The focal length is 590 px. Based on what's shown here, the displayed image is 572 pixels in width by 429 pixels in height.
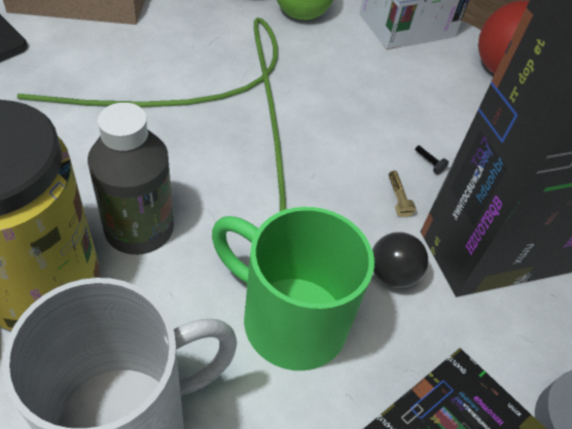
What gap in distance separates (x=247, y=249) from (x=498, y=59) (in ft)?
1.004

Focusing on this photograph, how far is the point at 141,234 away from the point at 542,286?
29.4 cm

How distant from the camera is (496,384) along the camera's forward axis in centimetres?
37.9

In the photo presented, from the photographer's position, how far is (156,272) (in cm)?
42.6

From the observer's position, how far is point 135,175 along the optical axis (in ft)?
1.224

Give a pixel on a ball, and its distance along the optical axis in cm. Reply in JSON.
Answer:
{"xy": [399, 259], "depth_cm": 41.1}

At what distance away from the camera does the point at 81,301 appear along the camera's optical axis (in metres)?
0.300

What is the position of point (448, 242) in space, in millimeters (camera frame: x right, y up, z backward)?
(114, -20, -437)

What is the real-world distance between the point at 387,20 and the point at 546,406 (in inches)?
15.24

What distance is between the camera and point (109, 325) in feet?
1.066

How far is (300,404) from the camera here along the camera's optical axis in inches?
14.83

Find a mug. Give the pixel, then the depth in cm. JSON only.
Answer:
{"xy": [105, 376], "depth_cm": 36.9}

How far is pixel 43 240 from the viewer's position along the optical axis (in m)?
0.321

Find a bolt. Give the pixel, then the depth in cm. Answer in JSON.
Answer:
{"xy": [432, 159], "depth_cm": 51.3}

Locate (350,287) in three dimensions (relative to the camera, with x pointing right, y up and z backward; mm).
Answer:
(41, -48, -393)

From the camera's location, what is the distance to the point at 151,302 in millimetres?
286
